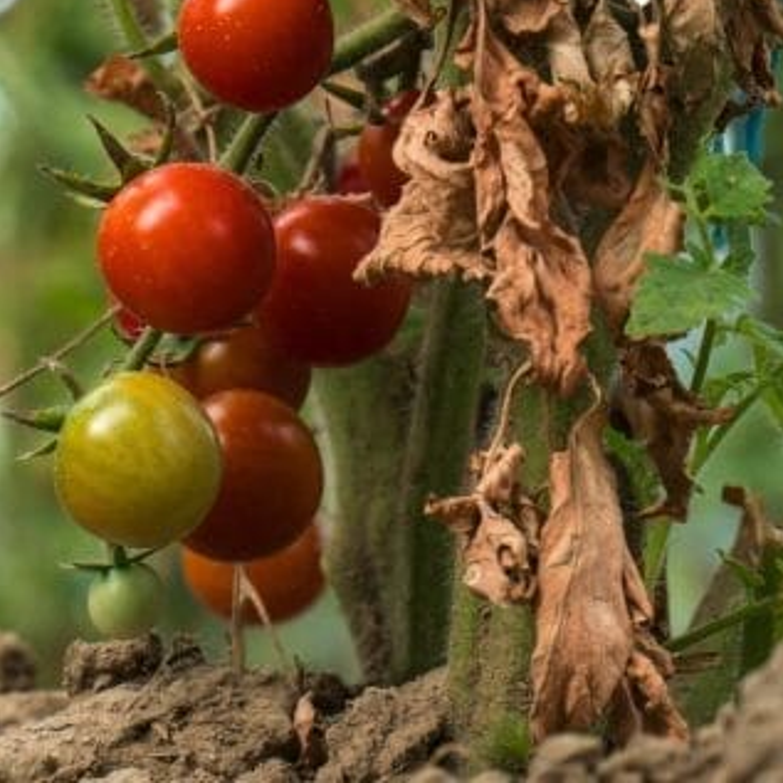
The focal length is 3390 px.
* **the yellow-green tomato near column 137, row 460 camera range:** 26.1 inches
* **the ripe red tomato near column 186, row 248 distance to camera:** 25.9 inches
* **the cluster of tomatoes near column 238, row 322 distance from lens:** 26.9 inches
* **camera range to the surface at column 586, row 621:** 24.6 inches
* **depth to the surface at column 633, row 366:** 25.4 inches
* **camera depth of the surface at column 678, row 97:** 25.6 inches
* **the surface at column 421, row 566 depth:** 28.7 inches
